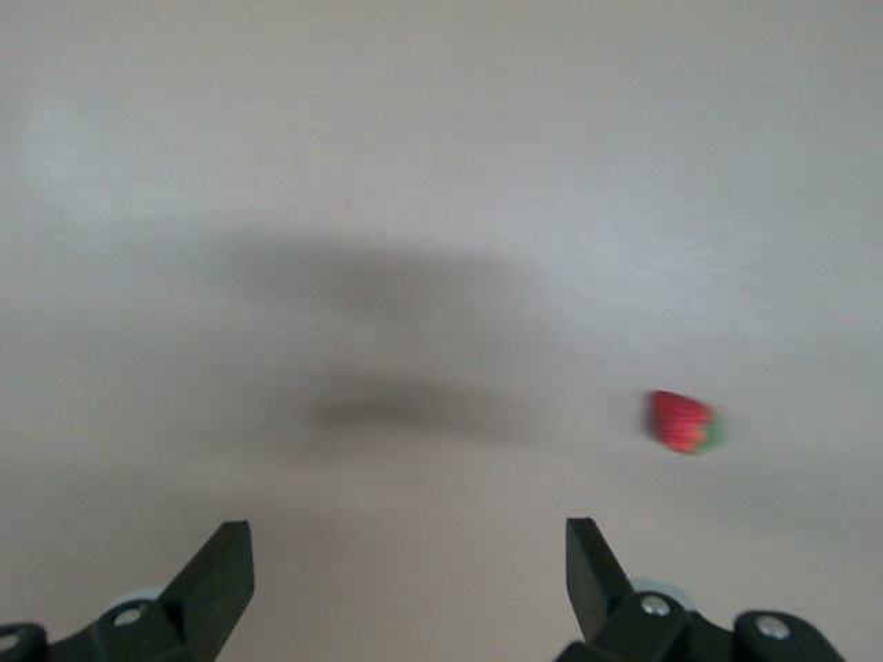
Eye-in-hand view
Relative to my gripper, is the strawberry on the left or the right? Answer: right
Suppose you drive the end effector forward by 8 centimeters. Would you still come up short of the strawberry? Answer: Yes.
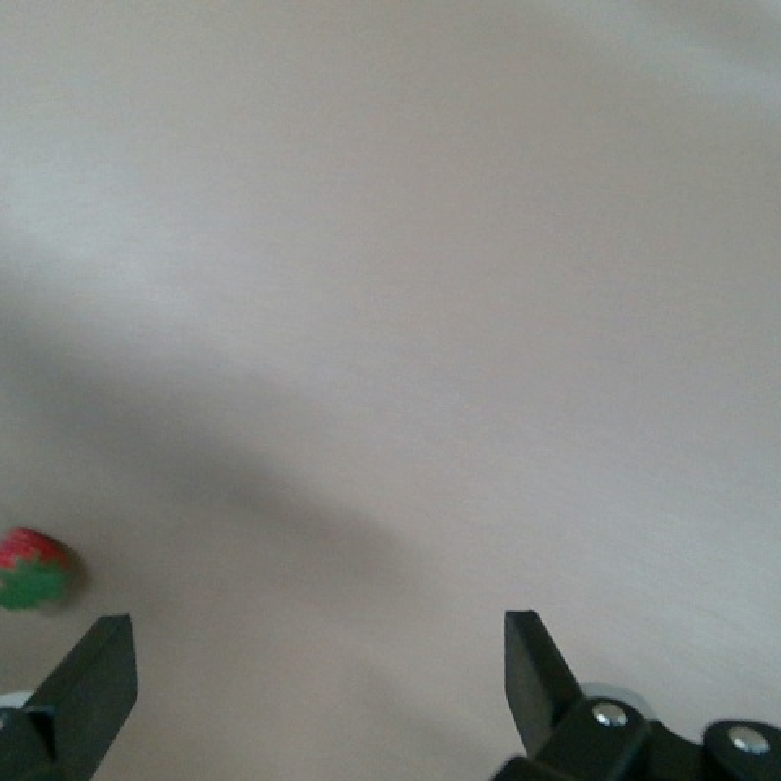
Relative to my gripper, is the strawberry on the left or the right? Answer: left
Suppose you drive the end effector forward by 20 centimeters. Would you still come up short of the strawberry? Answer: No.
